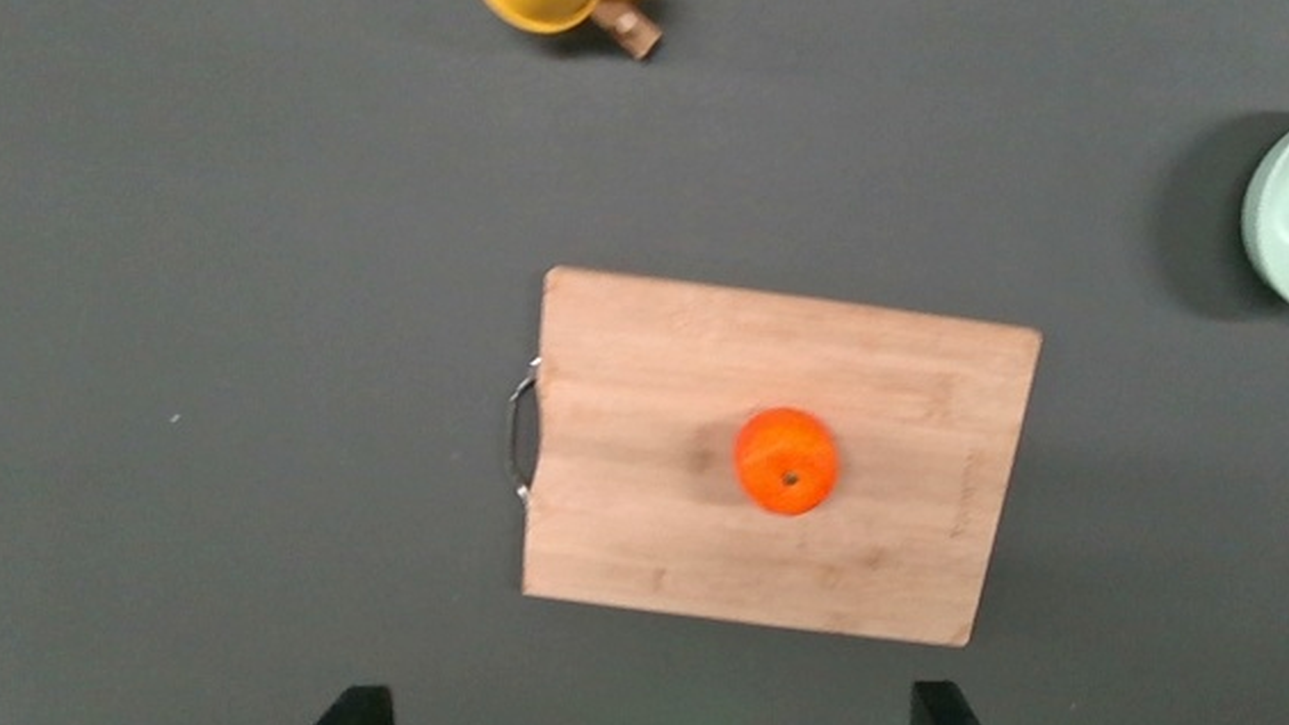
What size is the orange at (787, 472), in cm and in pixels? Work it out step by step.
True size ≈ 6.8 cm
Opposite edges: (787, 409), (787, 514)
Size in the image = 514 - 409 = 105 px
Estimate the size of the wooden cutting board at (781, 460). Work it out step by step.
True size ≈ 32.6 cm
Opposite edges: (538, 430), (1005, 488)
Size in the image = √((1005 - 538)² + (488 - 430)²) = 471 px
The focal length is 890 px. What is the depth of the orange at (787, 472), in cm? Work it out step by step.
Depth = focal length · true size / size in the image = 890 · 6.8 / 105 = 57.6 cm
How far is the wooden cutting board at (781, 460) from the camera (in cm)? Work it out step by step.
Depth = focal length · true size / size in the image = 890 · 32.6 / 471 = 61.6 cm
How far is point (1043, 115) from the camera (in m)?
0.560
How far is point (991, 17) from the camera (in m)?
0.545
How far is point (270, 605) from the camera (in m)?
0.657
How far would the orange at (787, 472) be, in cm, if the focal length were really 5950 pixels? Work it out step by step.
Depth = focal length · true size / size in the image = 5950 · 6.8 / 105 = 385.3 cm
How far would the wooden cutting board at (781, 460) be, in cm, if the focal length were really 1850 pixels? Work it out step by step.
Depth = focal length · true size / size in the image = 1850 · 32.6 / 471 = 128.0 cm
